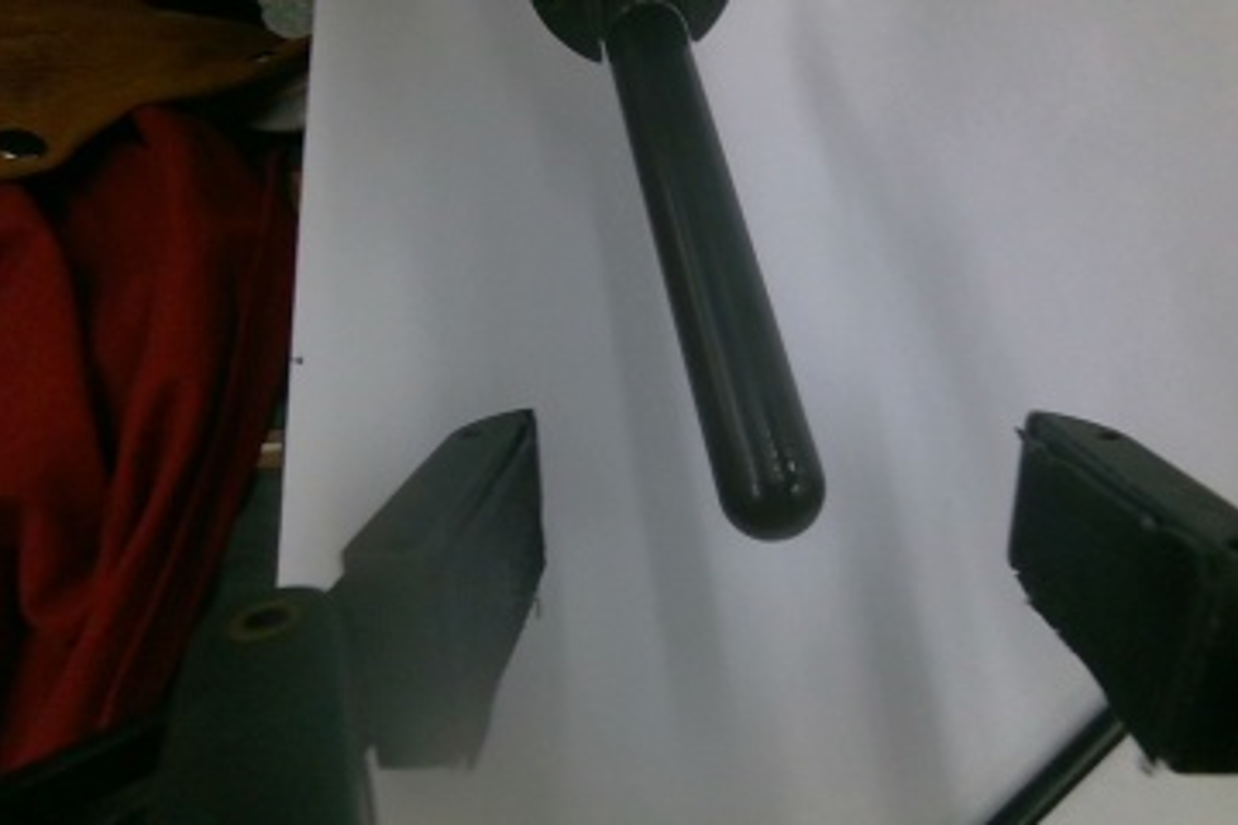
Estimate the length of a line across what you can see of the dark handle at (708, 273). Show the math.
Actual size: about 1.2 cm
Endpoints: (667, 285), (756, 260)
Size in the image = sqrt((756 - 667)^2 + (285 - 260)^2) = 92 px
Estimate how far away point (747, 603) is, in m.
0.16
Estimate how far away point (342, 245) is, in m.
0.18
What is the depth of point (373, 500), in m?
0.17
